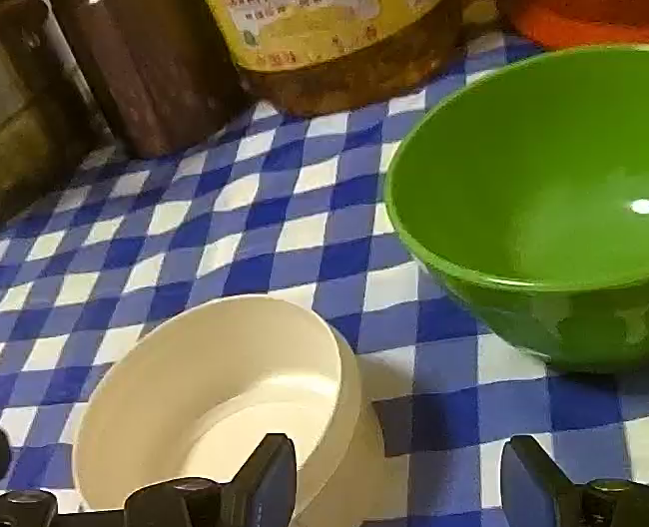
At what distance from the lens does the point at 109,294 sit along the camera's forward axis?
453mm

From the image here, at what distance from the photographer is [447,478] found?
0.875 feet

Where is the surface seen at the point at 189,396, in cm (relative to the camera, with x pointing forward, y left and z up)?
(32.4, 6.1, -5.9)

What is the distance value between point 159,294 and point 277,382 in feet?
0.436

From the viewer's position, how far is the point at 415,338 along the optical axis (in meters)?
0.327

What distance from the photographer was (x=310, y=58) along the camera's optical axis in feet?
1.554

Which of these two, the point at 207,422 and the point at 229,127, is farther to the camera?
the point at 229,127

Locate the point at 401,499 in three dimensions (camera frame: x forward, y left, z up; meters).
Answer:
(0.267, -0.028, -0.088)

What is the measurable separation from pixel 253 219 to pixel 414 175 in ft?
0.576

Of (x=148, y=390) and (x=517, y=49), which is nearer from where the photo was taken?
(x=148, y=390)

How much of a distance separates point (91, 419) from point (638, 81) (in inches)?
10.65

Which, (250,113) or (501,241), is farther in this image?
(250,113)

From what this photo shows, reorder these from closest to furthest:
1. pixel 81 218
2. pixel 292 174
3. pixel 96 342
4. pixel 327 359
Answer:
1. pixel 327 359
2. pixel 96 342
3. pixel 292 174
4. pixel 81 218

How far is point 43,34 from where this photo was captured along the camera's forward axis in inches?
21.94

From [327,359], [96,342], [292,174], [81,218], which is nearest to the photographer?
[327,359]

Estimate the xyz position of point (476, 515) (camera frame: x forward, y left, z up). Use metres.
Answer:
(0.250, -0.053, -0.090)

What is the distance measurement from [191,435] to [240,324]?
5.6 centimetres

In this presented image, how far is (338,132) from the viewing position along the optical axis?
0.488 meters

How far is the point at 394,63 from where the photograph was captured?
0.481 metres

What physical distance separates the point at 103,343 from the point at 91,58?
0.784 ft

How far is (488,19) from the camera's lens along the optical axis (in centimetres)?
52.8

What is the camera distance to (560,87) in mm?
313
